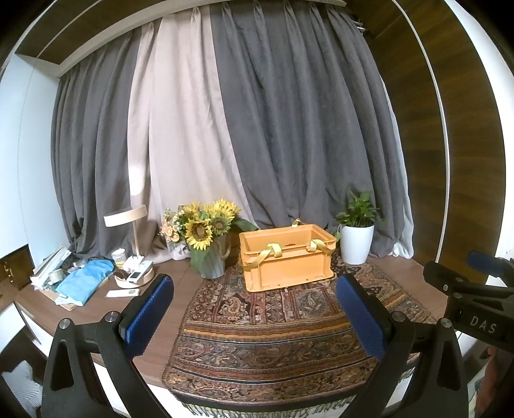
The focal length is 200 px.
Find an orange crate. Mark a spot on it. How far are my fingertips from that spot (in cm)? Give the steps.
Where the fingertips would meet: pixel (254, 269), depth ≈ 13.1 cm
Orange crate: pixel (298, 266), depth ≈ 59.3 cm
Forward = object depth − fingertip depth = 59.3 − 13.1 = 46.2 cm
Right of the fingertips ≈ 13.7 cm
Down from the fingertips ≈ 11.5 cm
Distance = √(forward² + right² + down²) = √(46.2² + 13.7² + 11.5²) = 49.5 cm
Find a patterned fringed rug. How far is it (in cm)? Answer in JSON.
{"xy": [284, 350], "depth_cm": 35.8}
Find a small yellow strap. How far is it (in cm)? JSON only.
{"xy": [273, 247], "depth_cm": 55.4}
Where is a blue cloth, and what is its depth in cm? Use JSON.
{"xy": [93, 272], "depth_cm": 64.2}
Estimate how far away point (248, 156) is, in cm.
76.5
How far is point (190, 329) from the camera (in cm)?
43.3
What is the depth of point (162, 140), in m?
0.703
